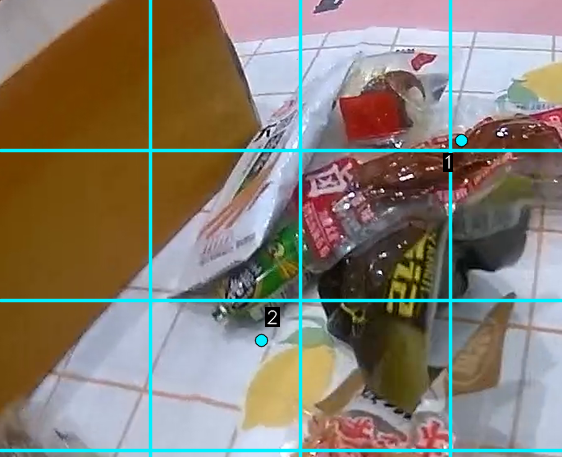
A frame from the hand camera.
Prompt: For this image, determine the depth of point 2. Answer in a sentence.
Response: The photo places point 2 at a depth of 23.5 centimeters.

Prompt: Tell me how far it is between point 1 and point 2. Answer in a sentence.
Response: Point 1 and point 2 sit about 11.2 centimeters from each other.

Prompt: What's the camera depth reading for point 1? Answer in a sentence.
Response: From the lens, point 1 is about 23.9 centimeters away.

